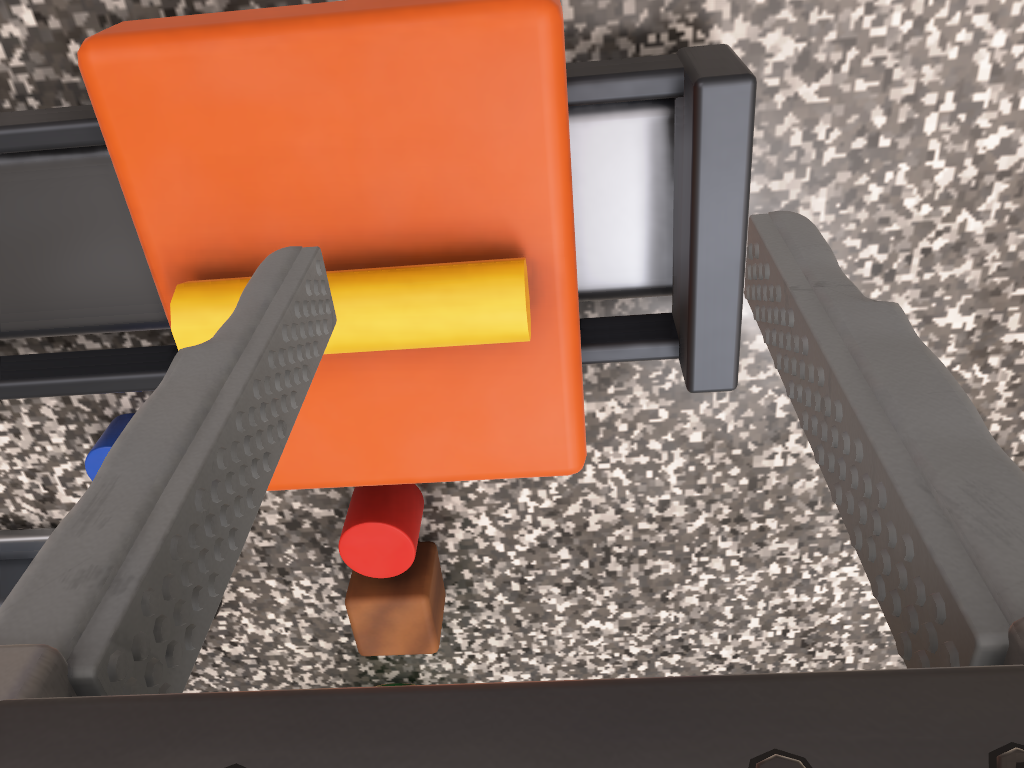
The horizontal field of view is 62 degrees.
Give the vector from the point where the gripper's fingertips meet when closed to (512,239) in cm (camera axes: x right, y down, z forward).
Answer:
(-0.4, -2.6, 11.8)

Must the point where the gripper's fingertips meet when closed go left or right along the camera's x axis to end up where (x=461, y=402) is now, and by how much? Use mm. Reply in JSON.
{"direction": "left", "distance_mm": 23}

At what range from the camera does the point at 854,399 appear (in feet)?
0.351

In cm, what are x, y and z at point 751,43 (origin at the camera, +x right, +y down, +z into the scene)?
(9.0, -12.9, 32.3)

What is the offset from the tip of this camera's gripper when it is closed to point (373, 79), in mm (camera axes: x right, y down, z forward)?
(-46, -70, 91)

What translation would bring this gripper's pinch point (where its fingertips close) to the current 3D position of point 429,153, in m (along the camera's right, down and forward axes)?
(-0.030, -0.050, 0.103)

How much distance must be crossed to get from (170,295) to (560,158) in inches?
5.69

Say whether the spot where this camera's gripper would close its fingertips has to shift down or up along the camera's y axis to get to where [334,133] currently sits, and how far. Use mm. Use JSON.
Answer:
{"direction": "up", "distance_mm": 56}

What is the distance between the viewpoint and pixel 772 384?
15.96 inches

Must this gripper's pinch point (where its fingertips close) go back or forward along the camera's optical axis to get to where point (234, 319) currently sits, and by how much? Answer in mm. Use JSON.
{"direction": "back", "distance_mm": 26}

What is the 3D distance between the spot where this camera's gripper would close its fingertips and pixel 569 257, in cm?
12.7

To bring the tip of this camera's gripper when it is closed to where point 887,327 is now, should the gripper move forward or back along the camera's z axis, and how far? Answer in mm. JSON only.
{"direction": "back", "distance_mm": 47}

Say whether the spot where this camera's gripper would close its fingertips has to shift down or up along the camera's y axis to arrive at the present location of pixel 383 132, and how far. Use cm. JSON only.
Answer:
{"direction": "up", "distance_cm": 5.6}

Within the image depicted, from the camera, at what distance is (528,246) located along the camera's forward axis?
286mm

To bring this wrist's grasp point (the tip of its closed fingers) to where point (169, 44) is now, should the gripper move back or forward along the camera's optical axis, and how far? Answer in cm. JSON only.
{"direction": "forward", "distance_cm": 8.9}

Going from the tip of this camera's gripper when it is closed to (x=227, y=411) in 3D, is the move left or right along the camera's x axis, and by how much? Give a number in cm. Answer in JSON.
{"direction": "left", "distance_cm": 4.4}

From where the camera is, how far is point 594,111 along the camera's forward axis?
323 mm

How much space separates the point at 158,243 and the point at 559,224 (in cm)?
13.6

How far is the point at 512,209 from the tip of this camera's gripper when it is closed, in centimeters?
11.8

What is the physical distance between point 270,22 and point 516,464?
0.178 m
